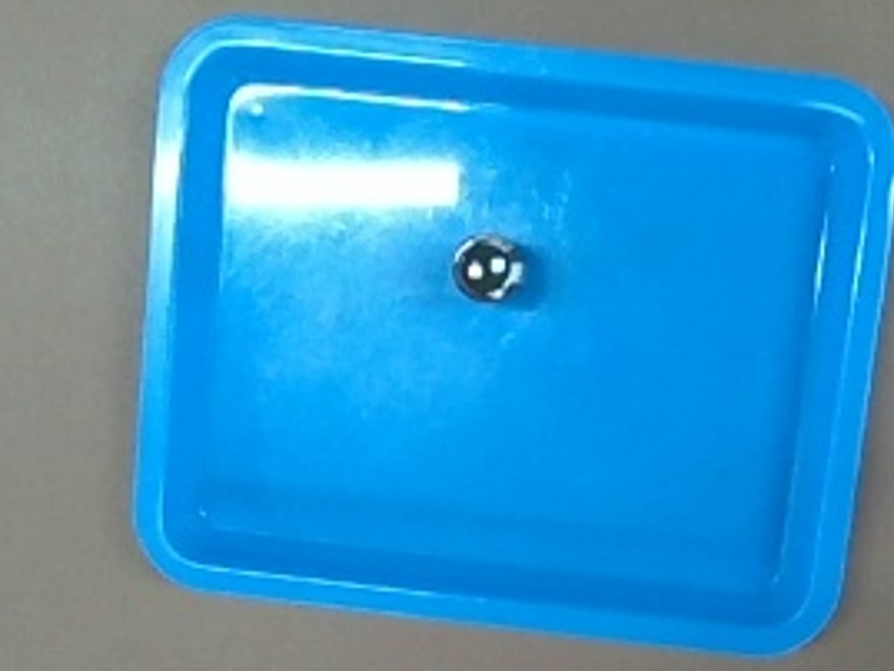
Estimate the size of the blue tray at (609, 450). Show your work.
True size: about 33.3 cm
Opposite edges: (150, 292), (870, 375)
Size in the image = sqrt((870 - 150)^2 + (375 - 292)^2) = 725 px
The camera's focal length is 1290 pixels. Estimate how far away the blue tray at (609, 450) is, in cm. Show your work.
Distance = focal length * true size / size in the image = 1290 * 33.3 / 725 = 59.3 cm
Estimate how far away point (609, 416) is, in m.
0.619
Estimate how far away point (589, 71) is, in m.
0.569
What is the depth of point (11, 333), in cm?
62.3
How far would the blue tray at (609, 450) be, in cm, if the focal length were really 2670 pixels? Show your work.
Distance = focal length * true size / size in the image = 2670 * 33.3 / 725 = 122.6 cm
